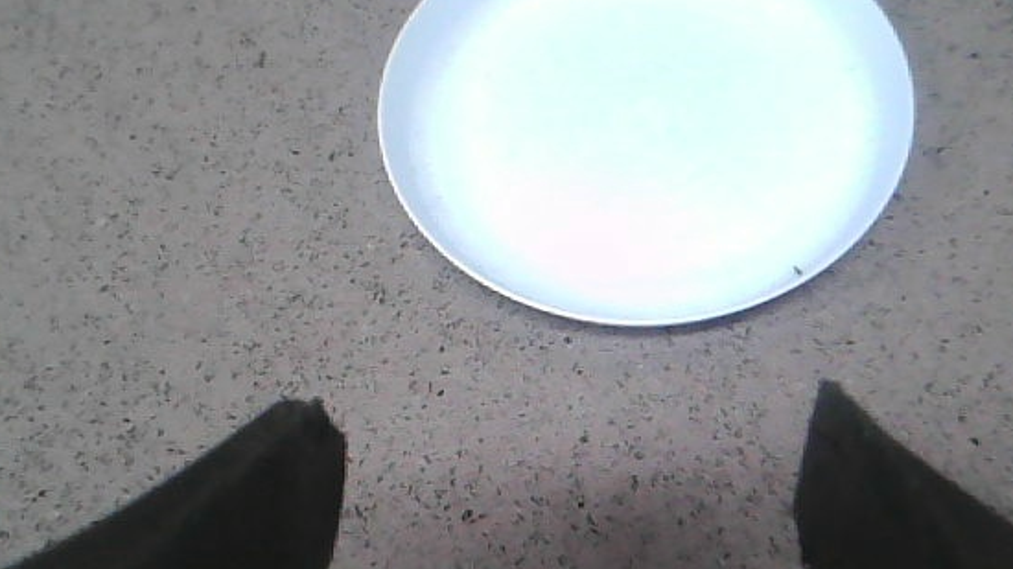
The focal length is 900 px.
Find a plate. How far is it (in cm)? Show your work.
Pixel: (645, 111)
Edges: (378, 115), (912, 115)
Span in the image = 912 - 378 = 534 px
Physical span ~ 18.3 cm
Depth = focal length * physical span / span in the image = 900 * 18.3 / 534 = 30.8 cm
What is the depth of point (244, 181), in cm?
33.1
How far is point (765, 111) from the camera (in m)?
0.333
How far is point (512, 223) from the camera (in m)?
0.315
